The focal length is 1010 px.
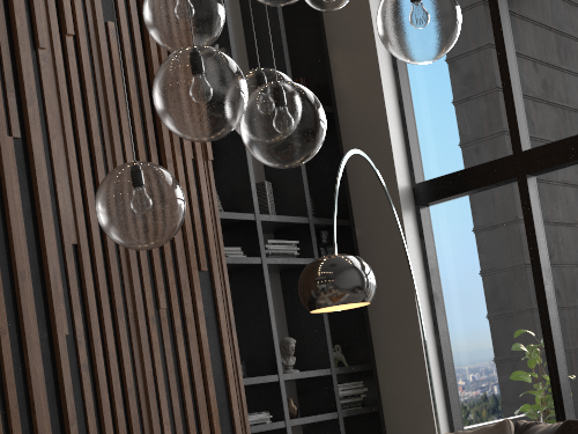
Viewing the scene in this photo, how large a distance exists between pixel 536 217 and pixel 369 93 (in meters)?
1.51

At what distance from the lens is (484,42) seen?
6.85m

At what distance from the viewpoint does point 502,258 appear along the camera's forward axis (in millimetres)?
6669

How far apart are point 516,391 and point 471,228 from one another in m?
1.15

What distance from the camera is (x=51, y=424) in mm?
4871

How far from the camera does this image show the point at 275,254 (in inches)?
260

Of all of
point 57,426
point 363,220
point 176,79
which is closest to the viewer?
point 176,79

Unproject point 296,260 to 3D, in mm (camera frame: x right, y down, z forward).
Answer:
(51, 291, 6653)

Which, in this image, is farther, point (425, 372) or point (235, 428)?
point (425, 372)

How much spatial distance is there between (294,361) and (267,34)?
226cm

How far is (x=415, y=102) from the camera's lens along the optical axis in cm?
721

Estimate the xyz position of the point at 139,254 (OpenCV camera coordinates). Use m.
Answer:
(-0.79, 0.20, 5.51)

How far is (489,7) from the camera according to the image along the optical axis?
6712 mm

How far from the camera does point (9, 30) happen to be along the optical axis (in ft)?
17.3

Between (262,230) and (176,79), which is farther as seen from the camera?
(262,230)

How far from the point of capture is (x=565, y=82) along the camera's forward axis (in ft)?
21.1

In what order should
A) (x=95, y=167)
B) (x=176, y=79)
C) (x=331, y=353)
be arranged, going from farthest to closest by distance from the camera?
1. (x=331, y=353)
2. (x=95, y=167)
3. (x=176, y=79)

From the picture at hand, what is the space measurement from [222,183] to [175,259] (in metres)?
1.10

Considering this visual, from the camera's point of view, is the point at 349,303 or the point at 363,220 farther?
the point at 363,220

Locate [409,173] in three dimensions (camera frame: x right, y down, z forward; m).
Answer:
(0.84, -0.30, 7.09)

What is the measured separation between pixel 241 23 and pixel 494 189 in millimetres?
2128

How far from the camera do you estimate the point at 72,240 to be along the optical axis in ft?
17.1

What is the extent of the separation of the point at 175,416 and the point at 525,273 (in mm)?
2537
